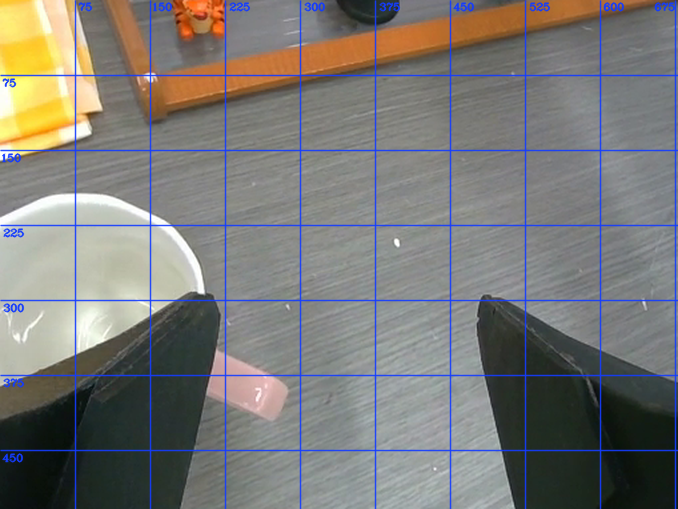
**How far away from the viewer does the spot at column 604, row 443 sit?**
Looking through the camera, the spot at column 604, row 443 is about 7.5 centimeters away.

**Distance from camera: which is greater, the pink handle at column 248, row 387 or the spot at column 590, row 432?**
Between the pink handle at column 248, row 387 and the spot at column 590, row 432, the object deeper in the scene is the pink handle at column 248, row 387.

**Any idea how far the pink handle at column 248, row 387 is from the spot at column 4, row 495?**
The segment joining the pink handle at column 248, row 387 and the spot at column 4, row 495 has a length of 13.3 centimeters.

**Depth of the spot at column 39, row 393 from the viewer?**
The camera is separated from the spot at column 39, row 393 by 7.8 centimeters.

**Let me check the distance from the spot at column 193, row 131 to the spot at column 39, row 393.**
A straight line from the spot at column 193, row 131 to the spot at column 39, row 393 would be 26.3 centimeters long.

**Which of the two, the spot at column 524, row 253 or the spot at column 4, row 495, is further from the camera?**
Between the spot at column 524, row 253 and the spot at column 4, row 495, the greater distance from the camera belongs to the spot at column 524, row 253.

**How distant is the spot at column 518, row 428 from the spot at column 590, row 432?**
Going straight from the spot at column 590, row 432 to the spot at column 518, row 428 covers 3.5 centimeters.

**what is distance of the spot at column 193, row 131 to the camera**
In this image, the depth of the spot at column 193, row 131 is roughly 31.9 centimeters.

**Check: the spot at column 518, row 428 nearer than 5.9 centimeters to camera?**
No.

